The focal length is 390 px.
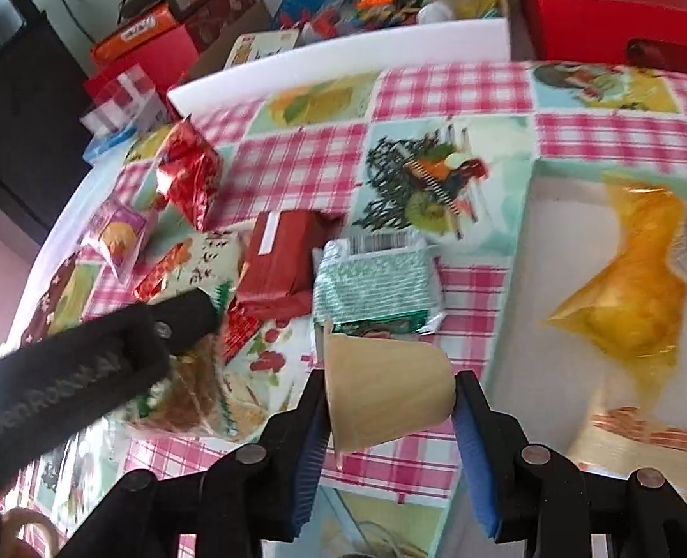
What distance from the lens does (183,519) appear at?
2.64 inches

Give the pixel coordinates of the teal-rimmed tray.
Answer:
(515, 287)

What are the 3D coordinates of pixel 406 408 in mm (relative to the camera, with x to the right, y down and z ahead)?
(18, 38, 110)

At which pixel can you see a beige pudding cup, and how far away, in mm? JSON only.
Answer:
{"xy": [387, 392], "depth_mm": 110}

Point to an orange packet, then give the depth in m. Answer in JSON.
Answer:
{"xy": [630, 287], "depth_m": 0.125}

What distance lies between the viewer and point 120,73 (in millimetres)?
544

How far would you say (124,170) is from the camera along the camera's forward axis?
1.343ft

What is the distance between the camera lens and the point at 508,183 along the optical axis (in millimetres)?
225

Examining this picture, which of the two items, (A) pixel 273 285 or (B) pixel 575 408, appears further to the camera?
(A) pixel 273 285

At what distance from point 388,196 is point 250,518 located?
220mm

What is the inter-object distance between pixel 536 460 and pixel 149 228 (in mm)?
328

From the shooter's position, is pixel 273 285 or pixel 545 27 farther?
pixel 545 27

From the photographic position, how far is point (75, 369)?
63 millimetres

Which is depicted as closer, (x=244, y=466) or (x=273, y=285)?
(x=244, y=466)

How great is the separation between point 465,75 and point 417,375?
0.27m

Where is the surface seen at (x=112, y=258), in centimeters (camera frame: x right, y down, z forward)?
(-19.8, -1.7, 29.4)

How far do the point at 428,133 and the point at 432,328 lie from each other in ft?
0.50

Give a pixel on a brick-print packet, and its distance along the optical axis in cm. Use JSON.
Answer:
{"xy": [675, 446], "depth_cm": 9.2}

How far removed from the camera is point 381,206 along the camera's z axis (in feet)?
0.82

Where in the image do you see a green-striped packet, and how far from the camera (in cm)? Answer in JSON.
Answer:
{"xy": [378, 283], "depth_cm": 19.1}

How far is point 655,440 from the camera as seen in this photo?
0.10 meters

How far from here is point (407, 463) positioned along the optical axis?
0.550 ft
